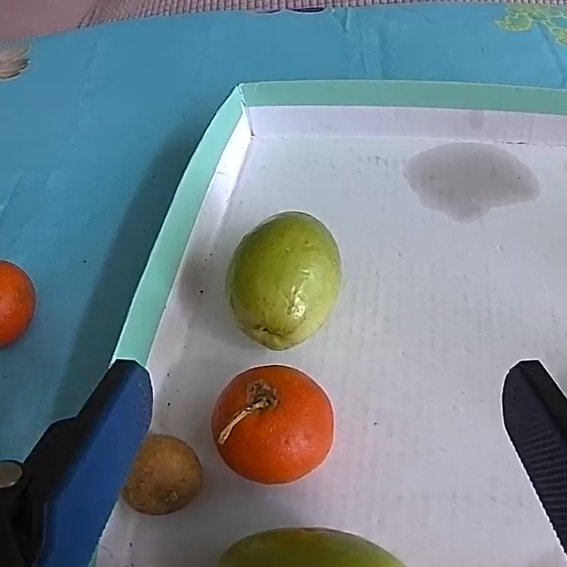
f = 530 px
After a quarter turn to the right, which edge would the tray at (500, 223) be closer to, the top or bottom?
Answer: bottom
Which way should the tray at (500, 223) slide to reach the farther side edge of the photo, right or left?
Answer: left
In standard image coordinates, where y grows downward, which of the pale green fruit at (285, 266) or the tangerine at (271, 422) has the larger y value?
Answer: the tangerine
